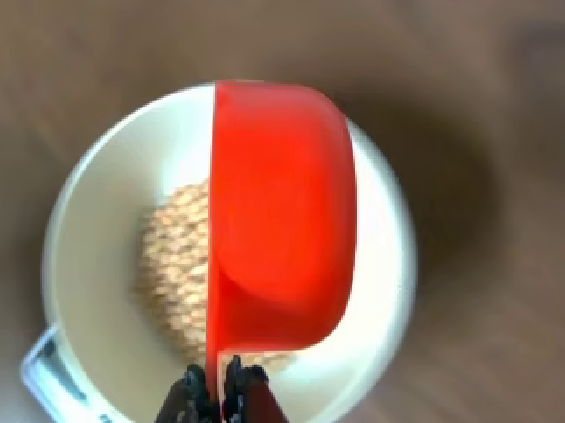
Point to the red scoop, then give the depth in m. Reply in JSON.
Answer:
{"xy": [282, 222], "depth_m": 0.097}

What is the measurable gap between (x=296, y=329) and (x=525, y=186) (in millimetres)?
278

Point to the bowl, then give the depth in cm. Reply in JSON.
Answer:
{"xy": [93, 231], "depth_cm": 29.0}

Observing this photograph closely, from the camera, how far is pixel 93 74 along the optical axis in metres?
0.40

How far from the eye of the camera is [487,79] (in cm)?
35.5

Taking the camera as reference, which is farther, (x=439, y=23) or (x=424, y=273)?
(x=439, y=23)

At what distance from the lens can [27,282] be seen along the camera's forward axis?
375 mm

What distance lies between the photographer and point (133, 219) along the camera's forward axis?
31.6 cm

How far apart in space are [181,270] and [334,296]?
0.732ft

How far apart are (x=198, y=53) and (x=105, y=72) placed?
2.73 inches

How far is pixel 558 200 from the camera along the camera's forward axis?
338mm

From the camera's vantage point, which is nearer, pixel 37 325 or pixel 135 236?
pixel 135 236

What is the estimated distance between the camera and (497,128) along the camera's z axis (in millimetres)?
349

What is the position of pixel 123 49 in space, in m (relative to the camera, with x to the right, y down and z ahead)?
(-0.114, -0.116, 0.396)

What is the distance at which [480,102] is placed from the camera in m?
0.35

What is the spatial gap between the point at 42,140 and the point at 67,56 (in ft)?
0.21

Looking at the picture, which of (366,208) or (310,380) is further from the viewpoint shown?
(310,380)

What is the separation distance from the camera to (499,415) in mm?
322

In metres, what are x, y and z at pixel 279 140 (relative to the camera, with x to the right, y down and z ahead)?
(-0.001, -0.013, 0.102)
